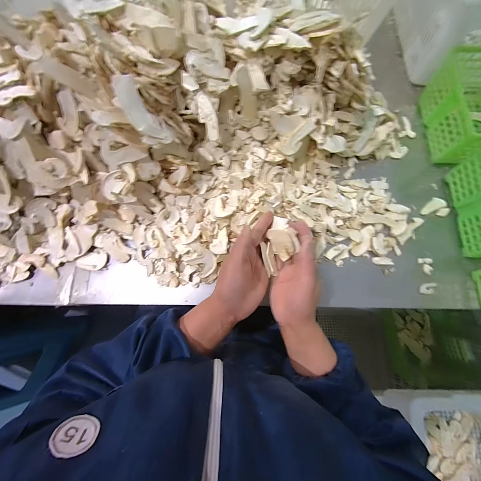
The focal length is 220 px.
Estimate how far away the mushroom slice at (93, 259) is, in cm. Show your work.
Edge pixels: (78, 267), (106, 252)
Real span ≈ 6.3 cm
Span in pixels = √((106 - 78)² + (267 - 252)²) = 32 px
Depth = focal length × real span / span in pixels = 220 × 6.3 / 32 = 43.3 cm
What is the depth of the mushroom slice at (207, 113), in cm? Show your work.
Edge pixels: (199, 91), (216, 141)
Real span ≈ 9.6 cm
Span in pixels = √((216 - 199)² + (141 - 91)²) = 53 px
Depth = focal length × real span / span in pixels = 220 × 9.6 / 53 = 39.8 cm
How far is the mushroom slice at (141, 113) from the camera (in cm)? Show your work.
Edge pixels: (113, 76), (165, 143)
Real span ≈ 13.2 cm
Span in pixels = √((165 - 113)² + (143 - 76)²) = 85 px
Depth = focal length × real span / span in pixels = 220 × 13.2 / 85 = 34.2 cm
